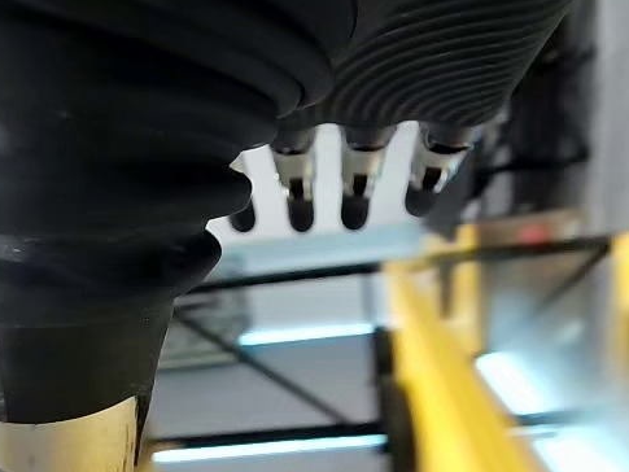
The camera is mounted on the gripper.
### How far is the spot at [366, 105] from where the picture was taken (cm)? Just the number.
8.2

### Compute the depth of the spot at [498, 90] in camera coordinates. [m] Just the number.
0.081

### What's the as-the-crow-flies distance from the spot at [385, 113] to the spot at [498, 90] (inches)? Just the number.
0.9

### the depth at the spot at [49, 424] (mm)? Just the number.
59

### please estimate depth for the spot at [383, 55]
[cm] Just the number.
6.2

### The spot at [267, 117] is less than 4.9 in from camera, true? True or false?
True.

